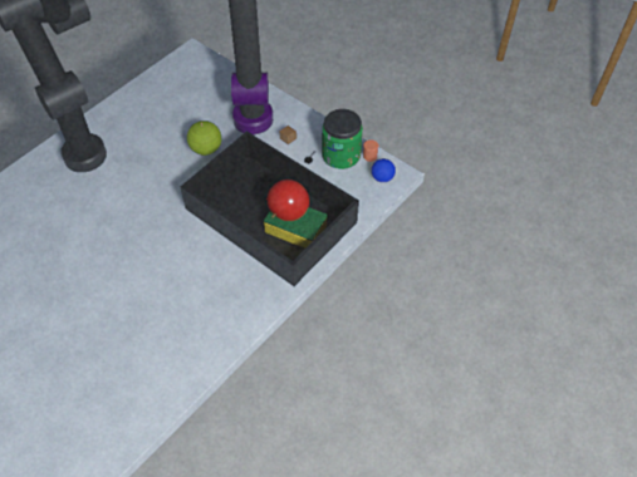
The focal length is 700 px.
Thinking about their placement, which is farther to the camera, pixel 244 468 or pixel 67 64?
pixel 67 64

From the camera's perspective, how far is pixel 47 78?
1.342m

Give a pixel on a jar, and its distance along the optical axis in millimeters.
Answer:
(342,138), 1442 millimeters

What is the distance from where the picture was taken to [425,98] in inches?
101.05

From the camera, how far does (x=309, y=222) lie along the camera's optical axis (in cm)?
138.6

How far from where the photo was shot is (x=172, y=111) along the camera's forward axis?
1626mm

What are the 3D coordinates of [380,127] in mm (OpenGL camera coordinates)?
(215, 392, -2482)

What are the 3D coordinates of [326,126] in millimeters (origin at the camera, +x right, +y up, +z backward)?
(15, 232, -1448)

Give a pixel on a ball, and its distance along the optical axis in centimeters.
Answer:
(383,170), 146.0 centimeters

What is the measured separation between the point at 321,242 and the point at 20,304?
1.941ft

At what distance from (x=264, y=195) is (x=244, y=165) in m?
0.097

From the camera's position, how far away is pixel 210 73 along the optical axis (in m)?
1.702

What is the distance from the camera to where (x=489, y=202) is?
2.288 m

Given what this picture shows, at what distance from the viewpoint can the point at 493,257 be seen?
7.100 ft

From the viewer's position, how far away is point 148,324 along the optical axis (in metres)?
1.298

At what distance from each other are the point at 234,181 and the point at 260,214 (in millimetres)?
108

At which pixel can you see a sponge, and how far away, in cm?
(298, 227), 137.9 cm

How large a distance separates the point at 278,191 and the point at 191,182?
0.198 metres

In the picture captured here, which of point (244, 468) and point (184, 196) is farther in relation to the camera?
point (244, 468)
